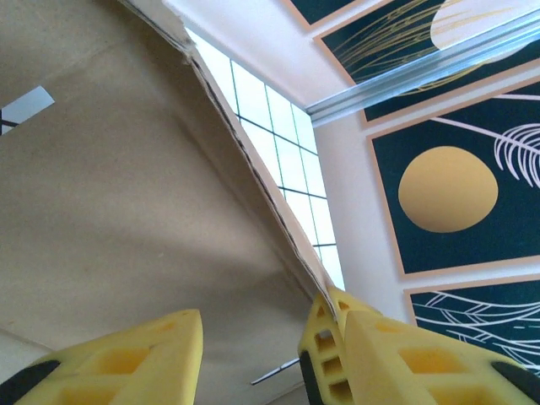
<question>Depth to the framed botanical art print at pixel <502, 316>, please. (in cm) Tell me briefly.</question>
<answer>Around 60.7 cm.</answer>
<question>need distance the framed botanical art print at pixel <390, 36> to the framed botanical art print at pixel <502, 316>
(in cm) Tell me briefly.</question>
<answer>Looks like 55.2 cm.</answer>
